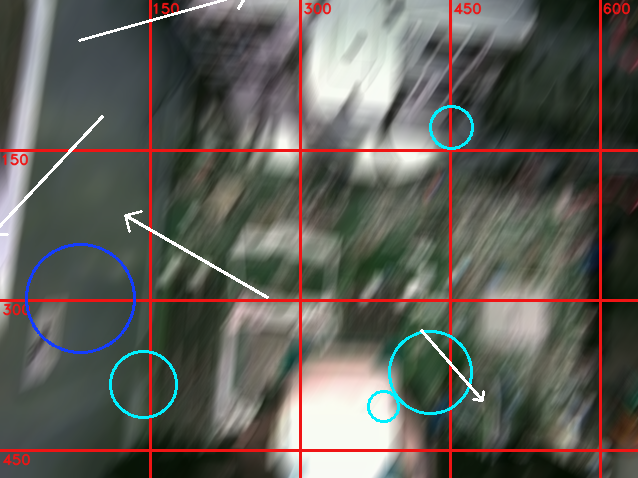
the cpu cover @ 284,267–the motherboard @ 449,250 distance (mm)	118
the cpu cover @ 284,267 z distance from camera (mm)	280
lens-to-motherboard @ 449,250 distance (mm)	283
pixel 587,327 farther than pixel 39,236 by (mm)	130
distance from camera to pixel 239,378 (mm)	273
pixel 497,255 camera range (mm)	283
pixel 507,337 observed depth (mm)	267
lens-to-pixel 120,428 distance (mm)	253
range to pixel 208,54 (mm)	263
